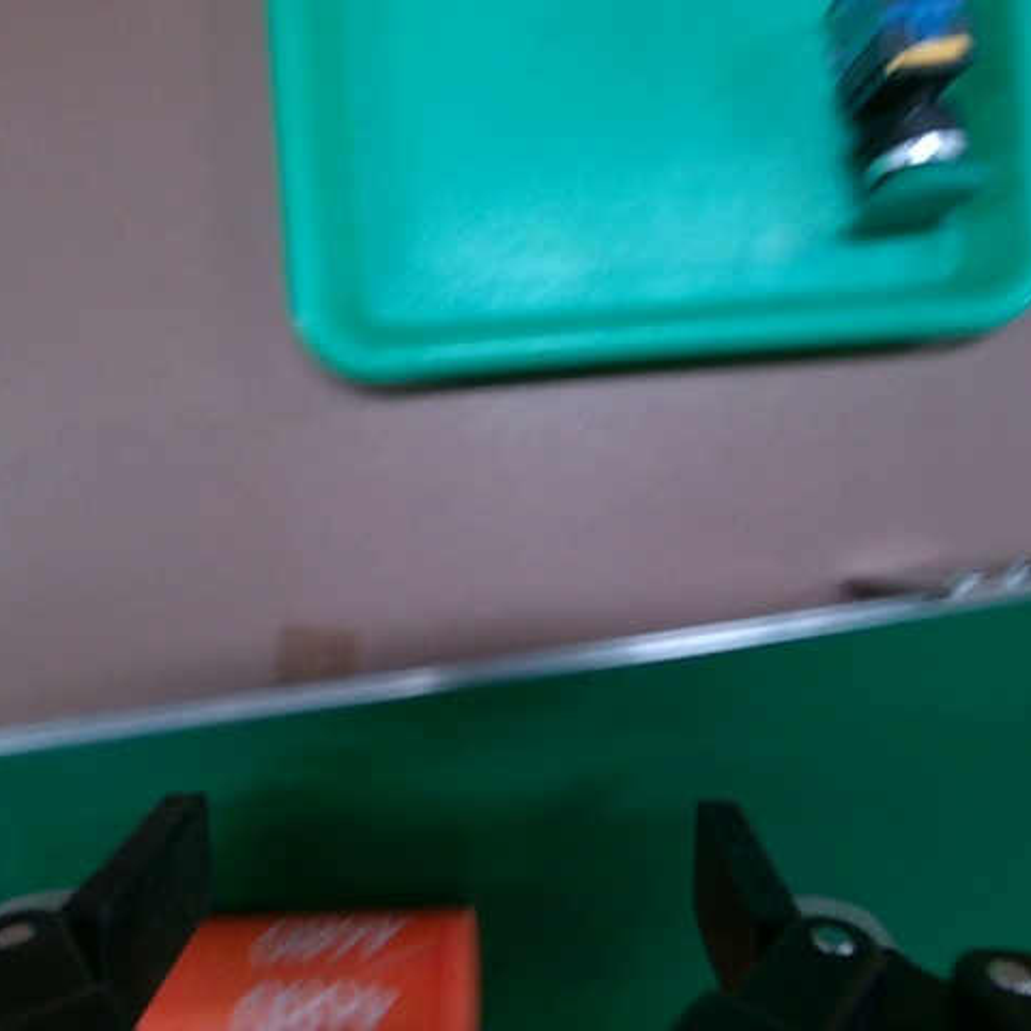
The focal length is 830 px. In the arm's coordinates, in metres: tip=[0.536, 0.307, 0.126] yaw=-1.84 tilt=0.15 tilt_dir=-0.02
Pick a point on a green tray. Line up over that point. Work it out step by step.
Green tray: pixel (535, 183)
Where the gripper would land: (481, 745)
Offset right in the picture ≈ 0.017 m
Offset up in the picture ≈ 0.182 m
Picture right, in the arm's axes = (cos(yaw), sin(yaw)) = (cos(-1.84), sin(-1.84)) = (-0.266, -0.964)
Picture up, in the arm's axes = (-sin(yaw), cos(yaw)) = (0.964, -0.266)
Move = offset right * picture right + offset up * picture up = 0.017 * (-0.266, -0.964) + 0.182 * (0.964, -0.266) = (0.171, -0.065) m
Target = tip + move = (0.536, 0.307) + (0.171, -0.065) = (0.707, 0.242) m
Length of the move = sqrt(0.171^2 + (-0.065)^2) = 0.183 m
Already lined up (within 0.02 m)? 0.183 >= 0.02, so no
